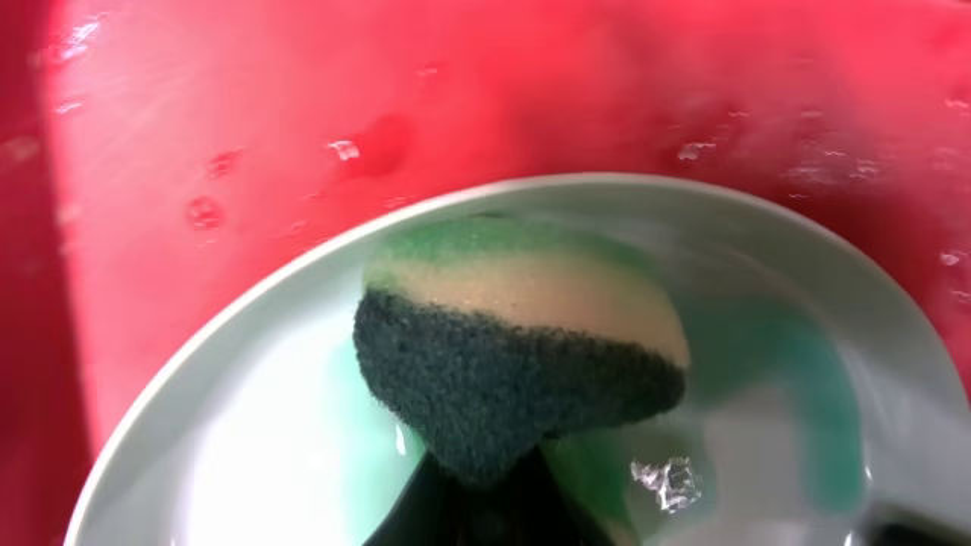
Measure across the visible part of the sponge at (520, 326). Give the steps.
Actual size ≈ 5.7 cm
Opposite edges: (372, 390), (653, 270)
Size in the image = sqrt((653 - 372)^2 + (390 - 270)^2) = 306 px
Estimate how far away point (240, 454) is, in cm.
9.9
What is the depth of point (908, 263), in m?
0.112
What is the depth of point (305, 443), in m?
0.100
